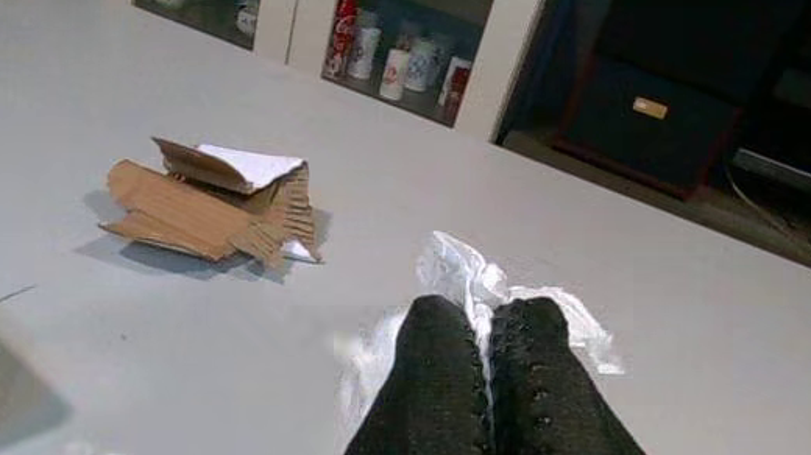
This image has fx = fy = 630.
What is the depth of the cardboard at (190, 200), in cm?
30.7
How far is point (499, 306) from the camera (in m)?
0.10
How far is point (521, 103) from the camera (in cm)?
106.6
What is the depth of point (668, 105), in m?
0.93
